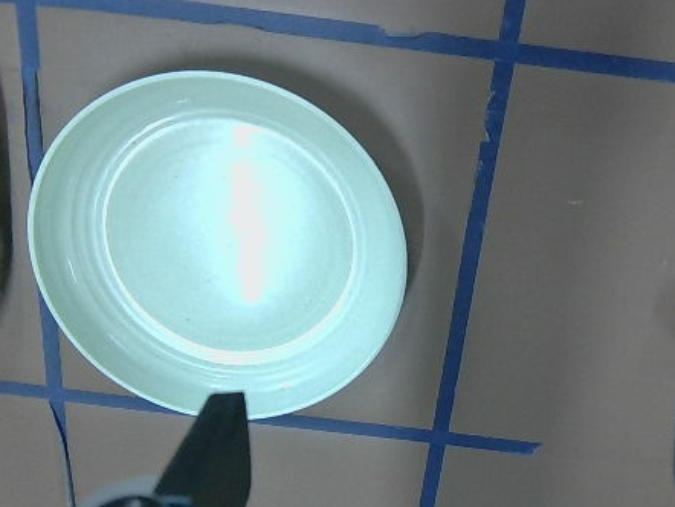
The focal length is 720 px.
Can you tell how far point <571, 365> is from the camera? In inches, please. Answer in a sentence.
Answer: That's 16.1 inches.
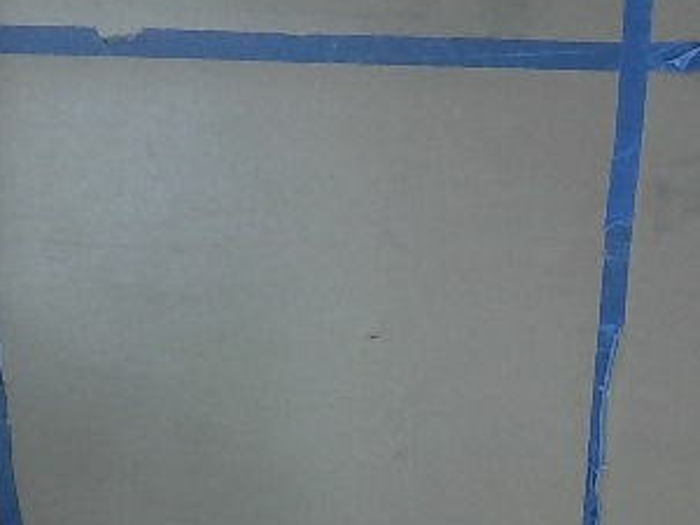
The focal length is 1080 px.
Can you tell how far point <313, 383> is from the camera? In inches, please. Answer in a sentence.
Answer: That's 16.9 inches.
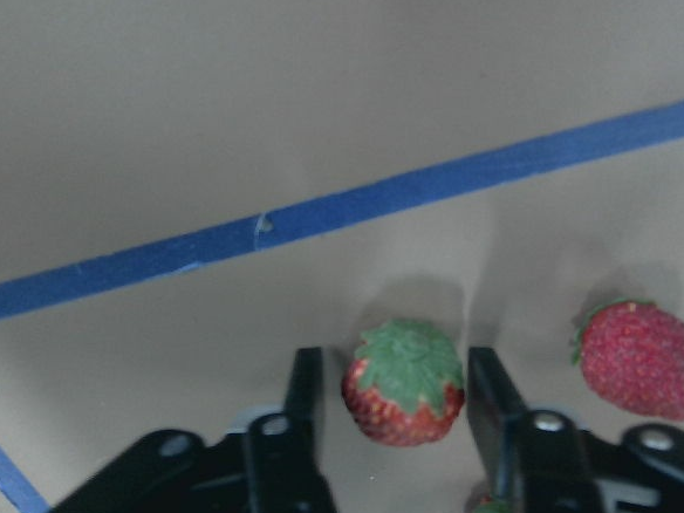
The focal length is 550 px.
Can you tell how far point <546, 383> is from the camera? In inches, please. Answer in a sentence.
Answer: That's 6.8 inches.
